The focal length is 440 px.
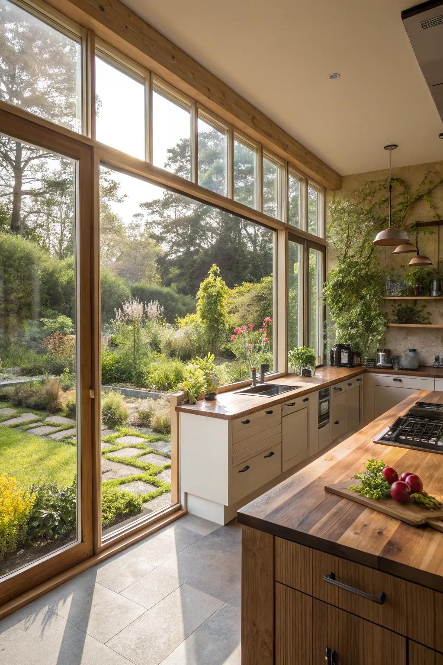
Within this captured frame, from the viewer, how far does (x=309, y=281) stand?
5.74 metres

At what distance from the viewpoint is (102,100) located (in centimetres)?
275

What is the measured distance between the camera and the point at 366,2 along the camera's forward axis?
8.70 feet

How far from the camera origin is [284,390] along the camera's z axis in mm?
4102

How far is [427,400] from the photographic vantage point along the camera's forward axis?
314 centimetres

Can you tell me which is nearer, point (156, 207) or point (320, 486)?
point (320, 486)

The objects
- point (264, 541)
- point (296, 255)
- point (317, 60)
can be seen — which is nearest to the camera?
point (264, 541)

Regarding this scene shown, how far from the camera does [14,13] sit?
221cm

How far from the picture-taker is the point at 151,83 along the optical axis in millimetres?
3098

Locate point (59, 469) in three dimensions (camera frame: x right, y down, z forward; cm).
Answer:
(-92, 78, 250)

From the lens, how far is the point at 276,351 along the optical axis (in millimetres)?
5047

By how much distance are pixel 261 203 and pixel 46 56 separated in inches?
99.5

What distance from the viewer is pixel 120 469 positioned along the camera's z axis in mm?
3389

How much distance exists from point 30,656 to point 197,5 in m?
3.56

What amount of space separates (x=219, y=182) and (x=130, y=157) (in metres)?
1.19

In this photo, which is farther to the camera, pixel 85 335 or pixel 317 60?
pixel 317 60

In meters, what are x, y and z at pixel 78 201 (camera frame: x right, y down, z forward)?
(-0.84, -0.77, 2.57)

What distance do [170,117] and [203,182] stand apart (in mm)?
573

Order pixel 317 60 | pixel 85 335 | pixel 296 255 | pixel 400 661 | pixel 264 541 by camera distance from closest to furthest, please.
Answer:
pixel 400 661 → pixel 264 541 → pixel 85 335 → pixel 317 60 → pixel 296 255

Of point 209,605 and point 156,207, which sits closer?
point 209,605

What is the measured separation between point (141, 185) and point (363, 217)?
3.63m

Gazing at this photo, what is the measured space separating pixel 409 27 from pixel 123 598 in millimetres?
3771

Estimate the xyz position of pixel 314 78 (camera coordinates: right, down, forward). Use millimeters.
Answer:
(747, -2034, 3518)
